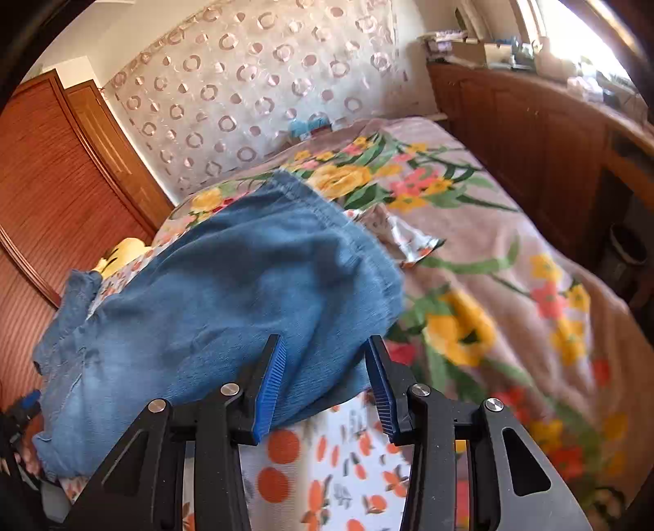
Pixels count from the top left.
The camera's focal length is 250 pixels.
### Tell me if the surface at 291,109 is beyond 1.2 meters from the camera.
Yes

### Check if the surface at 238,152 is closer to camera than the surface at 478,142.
No

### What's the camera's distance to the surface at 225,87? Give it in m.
About 1.38 meters

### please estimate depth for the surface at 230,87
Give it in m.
About 1.39 meters

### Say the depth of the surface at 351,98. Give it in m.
About 1.51 meters

